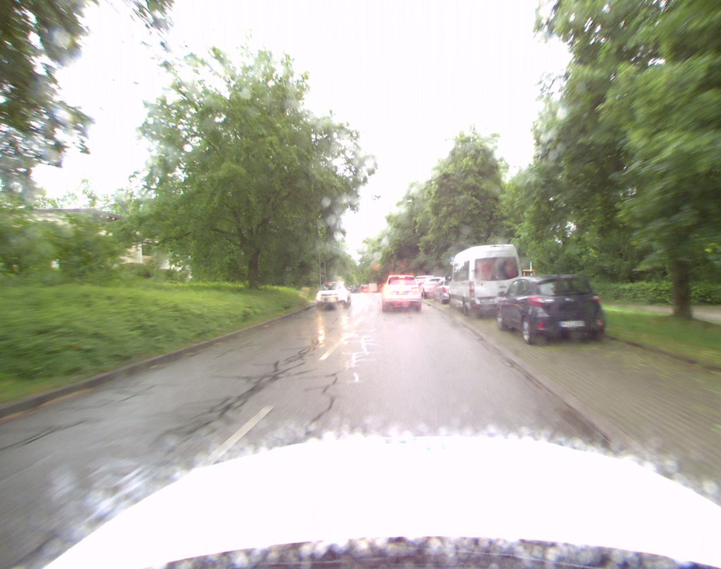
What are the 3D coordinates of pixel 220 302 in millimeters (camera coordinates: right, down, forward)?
(-4411, 551, 14704)

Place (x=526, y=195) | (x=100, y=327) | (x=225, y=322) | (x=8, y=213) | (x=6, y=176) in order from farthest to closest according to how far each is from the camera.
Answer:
(x=8, y=213), (x=6, y=176), (x=225, y=322), (x=526, y=195), (x=100, y=327)

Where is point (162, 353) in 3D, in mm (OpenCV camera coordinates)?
(-4192, 1467, 10003)

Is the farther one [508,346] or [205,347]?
[205,347]

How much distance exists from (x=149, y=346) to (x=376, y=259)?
68.1 metres

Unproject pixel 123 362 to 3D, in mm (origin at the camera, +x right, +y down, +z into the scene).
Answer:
(-4377, 1423, 8771)

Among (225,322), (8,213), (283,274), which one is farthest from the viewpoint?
(283,274)

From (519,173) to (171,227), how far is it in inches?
612

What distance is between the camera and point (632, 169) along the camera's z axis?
615cm

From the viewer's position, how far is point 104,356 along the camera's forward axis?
8.52 meters

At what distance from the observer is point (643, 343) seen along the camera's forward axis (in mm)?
7735

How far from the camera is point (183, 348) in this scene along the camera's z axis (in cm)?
1066

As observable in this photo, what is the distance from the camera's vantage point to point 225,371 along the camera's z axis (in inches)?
323

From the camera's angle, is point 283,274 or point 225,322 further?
point 283,274

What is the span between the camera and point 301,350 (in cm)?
965

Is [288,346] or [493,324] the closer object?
[288,346]

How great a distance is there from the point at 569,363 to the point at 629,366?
91 centimetres

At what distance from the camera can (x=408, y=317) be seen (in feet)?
54.1

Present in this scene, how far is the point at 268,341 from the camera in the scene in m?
11.9

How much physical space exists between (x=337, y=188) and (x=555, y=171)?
414 inches

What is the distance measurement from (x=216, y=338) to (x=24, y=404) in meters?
5.93

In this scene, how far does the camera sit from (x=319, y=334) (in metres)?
12.4

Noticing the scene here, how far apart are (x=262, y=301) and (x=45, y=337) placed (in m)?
11.5
